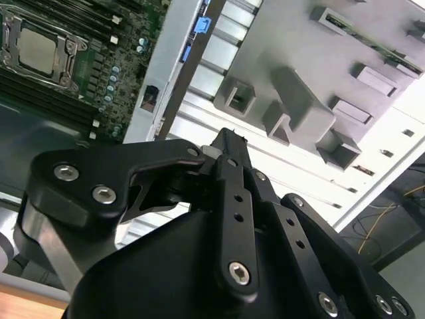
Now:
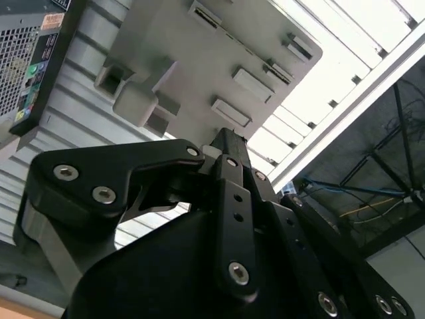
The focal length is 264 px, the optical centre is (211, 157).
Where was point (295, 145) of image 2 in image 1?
[413, 133]
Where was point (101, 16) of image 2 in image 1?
[222, 40]
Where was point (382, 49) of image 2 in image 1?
out of view
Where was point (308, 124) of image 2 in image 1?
out of view
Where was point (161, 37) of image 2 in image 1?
[282, 49]
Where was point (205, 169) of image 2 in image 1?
on the gripper
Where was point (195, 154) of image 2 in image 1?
on the gripper
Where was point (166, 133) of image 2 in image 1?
[279, 141]
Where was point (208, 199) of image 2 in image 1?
on the gripper
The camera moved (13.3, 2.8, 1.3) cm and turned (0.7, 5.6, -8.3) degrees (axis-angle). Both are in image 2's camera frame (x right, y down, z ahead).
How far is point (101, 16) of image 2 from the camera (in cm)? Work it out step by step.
Same point in image 1: (222, 40)
Lens distortion: small
With the camera's turn undone = (222, 40) rotated by (-0.7, -5.6, 8.3) degrees = (213, 45)
Parallax in x = 213 − 101 = 112 px
Pixels from centre = 213 − 211 = 2 px
Depth = (focal length × move right − pixels from centre × move ahead) ÷ parallax = (264 × 13.3 − 2 × 1.3) ÷ 112 = (3511.2 − 2.6) ÷ 112 = 3508.6 ÷ 112 = 31.3 cm
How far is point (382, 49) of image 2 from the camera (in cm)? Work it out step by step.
Same point in image 1: out of view, so can't triangulate
Estimated depth ≈ 32.2 cm
